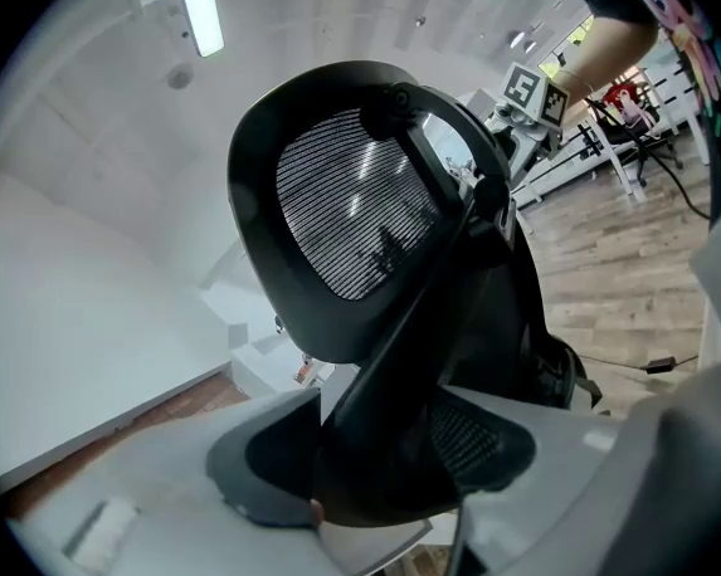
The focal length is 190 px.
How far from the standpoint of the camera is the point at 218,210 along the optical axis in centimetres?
147.6

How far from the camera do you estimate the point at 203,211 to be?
1443 mm

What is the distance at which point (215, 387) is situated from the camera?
1061mm

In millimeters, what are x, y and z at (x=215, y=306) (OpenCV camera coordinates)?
(-1248, 152, 1415)

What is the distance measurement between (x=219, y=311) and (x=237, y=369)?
50.4cm

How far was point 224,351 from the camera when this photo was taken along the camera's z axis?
1.296 meters

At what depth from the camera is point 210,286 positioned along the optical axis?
5.219 feet

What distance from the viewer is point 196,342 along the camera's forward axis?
1118 millimetres

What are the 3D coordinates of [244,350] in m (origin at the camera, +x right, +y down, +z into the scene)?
(-1.035, 0.550, 1.502)

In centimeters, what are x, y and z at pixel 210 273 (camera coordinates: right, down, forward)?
(-135.9, -13.5, 147.6)

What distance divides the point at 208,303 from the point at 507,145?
1.902 meters

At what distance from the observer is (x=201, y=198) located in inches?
56.59

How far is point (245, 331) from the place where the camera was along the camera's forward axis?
1636 mm

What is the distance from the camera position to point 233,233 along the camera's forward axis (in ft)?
4.942
